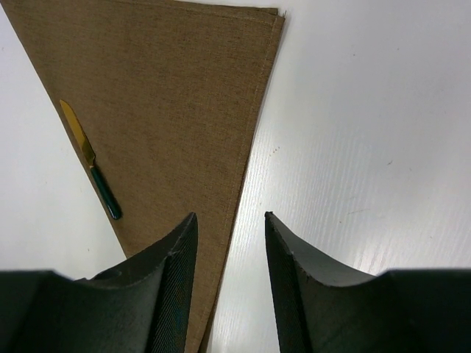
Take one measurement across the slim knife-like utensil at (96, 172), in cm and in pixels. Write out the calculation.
Actual span ≈ 19.5 cm
Opposite edges: (63, 101), (118, 218)
Apparent span = √((118 − 63)² + (218 − 101)²) = 129 px
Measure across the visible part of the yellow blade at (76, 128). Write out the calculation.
Actual span ≈ 10.7 cm
Opposite edges: (62, 100), (93, 163)
Apparent span = √((93 − 62)² + (163 − 100)²) = 70 px
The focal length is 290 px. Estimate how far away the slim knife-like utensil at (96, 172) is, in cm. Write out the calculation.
Depth = focal length × actual span / apparent span = 290 × 19.5 / 129 = 43.8 cm
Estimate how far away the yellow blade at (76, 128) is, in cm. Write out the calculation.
Depth = focal length × actual span / apparent span = 290 × 10.7 / 70 = 44.3 cm
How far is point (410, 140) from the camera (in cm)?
24.6
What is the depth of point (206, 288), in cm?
36.1
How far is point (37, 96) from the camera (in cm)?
45.2
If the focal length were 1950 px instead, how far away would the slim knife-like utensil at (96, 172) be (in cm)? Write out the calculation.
Depth = focal length × actual span / apparent span = 1950 × 19.5 / 129 = 294.8 cm
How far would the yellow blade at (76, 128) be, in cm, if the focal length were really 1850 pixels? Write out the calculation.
Depth = focal length × actual span / apparent span = 1850 × 10.7 / 70 = 282.8 cm
